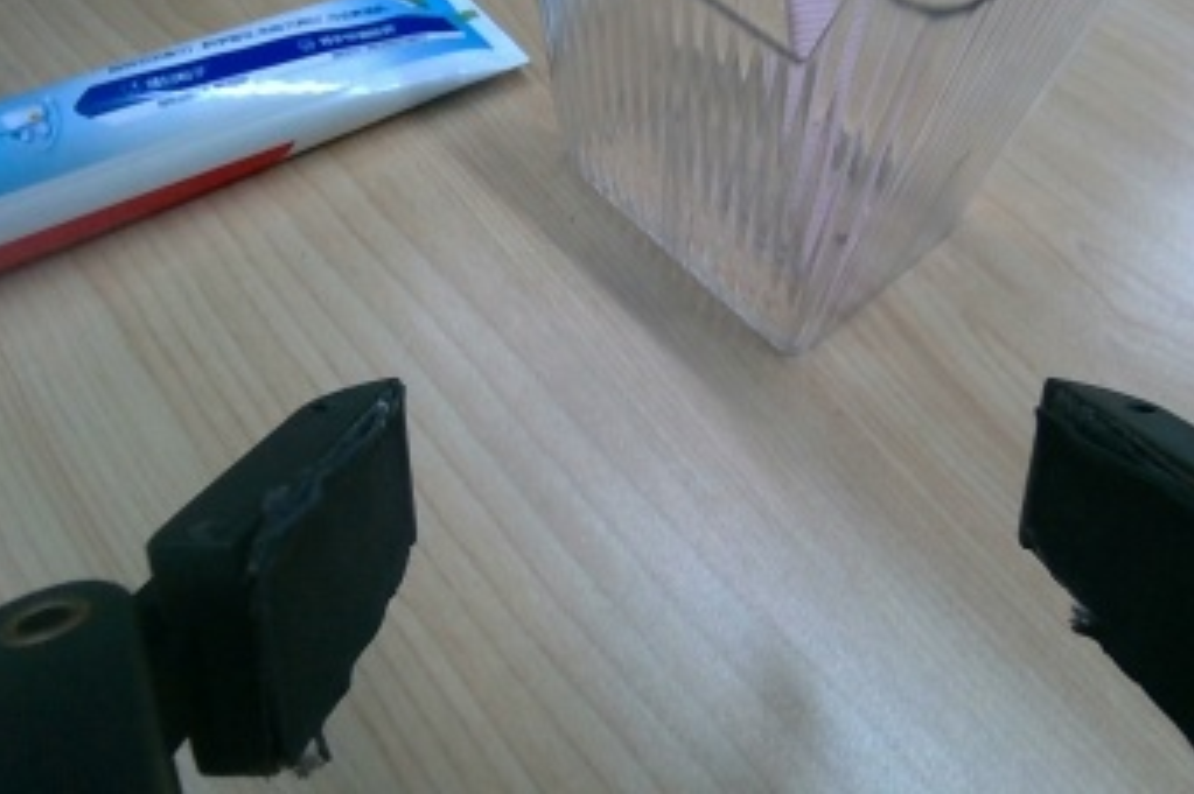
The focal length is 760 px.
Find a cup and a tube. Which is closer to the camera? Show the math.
Cup: at (803, 127), depth ≈ 14.0 cm
Tube: at (173, 113), depth ≈ 20.4 cm
Comparison: 14.0 < 20.4
Closer to the camera: cup
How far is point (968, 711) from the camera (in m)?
0.161
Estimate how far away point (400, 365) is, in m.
0.197
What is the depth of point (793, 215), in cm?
16.0
